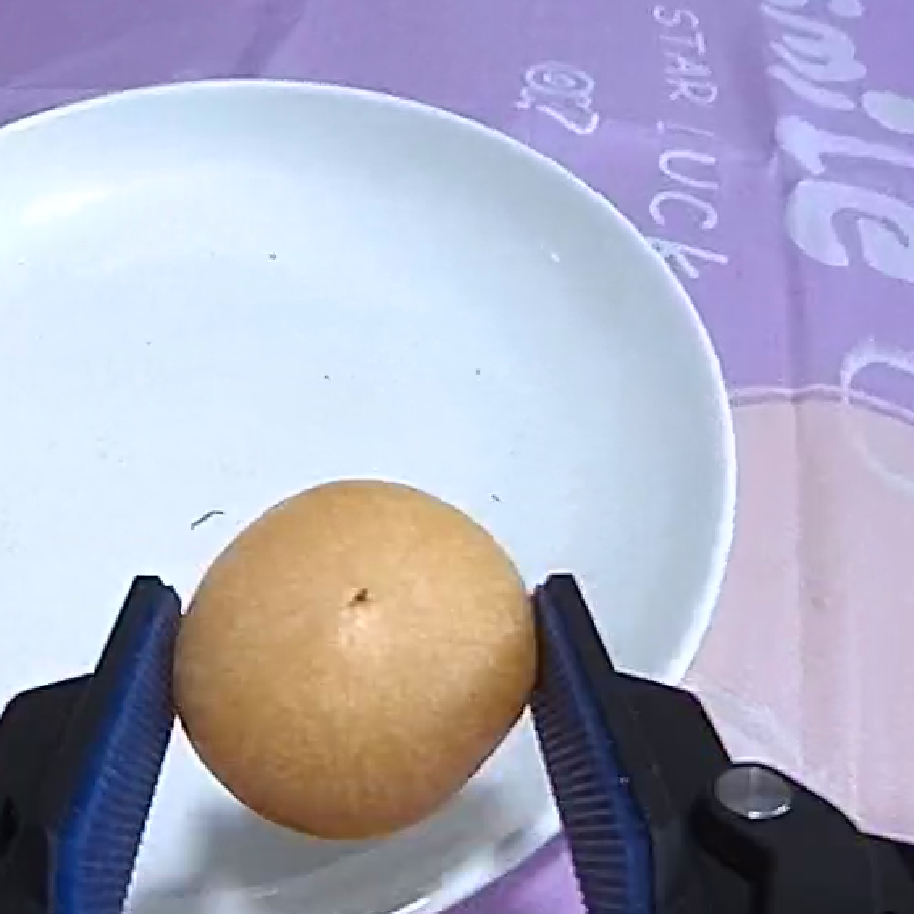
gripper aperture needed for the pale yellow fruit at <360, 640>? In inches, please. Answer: I'd estimate 1.7 in.
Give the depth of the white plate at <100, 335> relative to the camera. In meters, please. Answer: Estimated at 0.277 m.
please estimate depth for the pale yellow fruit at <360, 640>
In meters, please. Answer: Estimated at 0.103 m.
